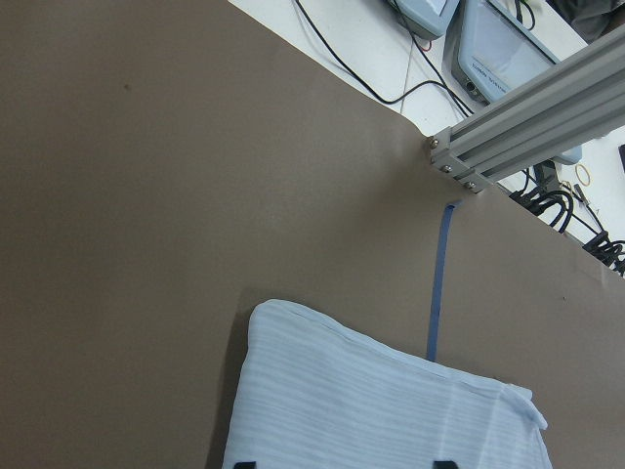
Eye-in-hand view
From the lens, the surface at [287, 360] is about 28.5 cm away.
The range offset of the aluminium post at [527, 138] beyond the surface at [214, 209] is 7.3 cm.
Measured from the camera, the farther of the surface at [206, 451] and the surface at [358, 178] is the surface at [358, 178].
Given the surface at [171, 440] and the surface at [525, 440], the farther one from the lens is the surface at [525, 440].
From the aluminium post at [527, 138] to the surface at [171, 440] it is 33.3 cm.
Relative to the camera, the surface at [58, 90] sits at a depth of 25.9 cm.
